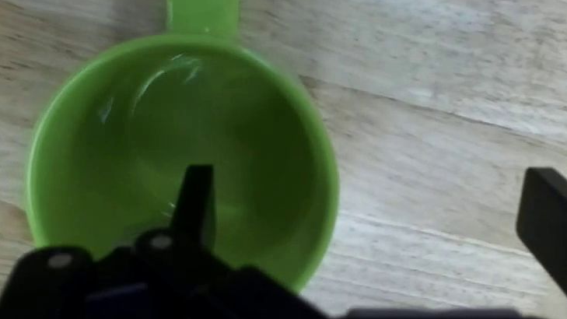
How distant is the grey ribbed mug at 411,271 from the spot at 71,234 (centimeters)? grey ribbed mug not found
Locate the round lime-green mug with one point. 237,117
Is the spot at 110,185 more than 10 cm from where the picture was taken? yes
